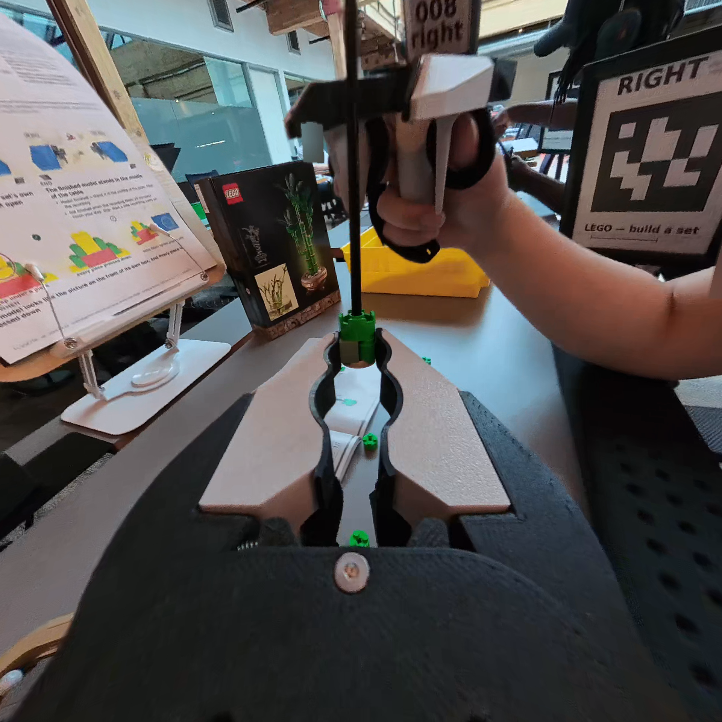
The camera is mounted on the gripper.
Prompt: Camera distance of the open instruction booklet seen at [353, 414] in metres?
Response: roughly 0.371 metres

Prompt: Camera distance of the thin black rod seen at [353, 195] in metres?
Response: roughly 0.112 metres

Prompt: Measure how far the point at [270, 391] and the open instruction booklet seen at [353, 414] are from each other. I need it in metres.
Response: roughly 0.281 metres

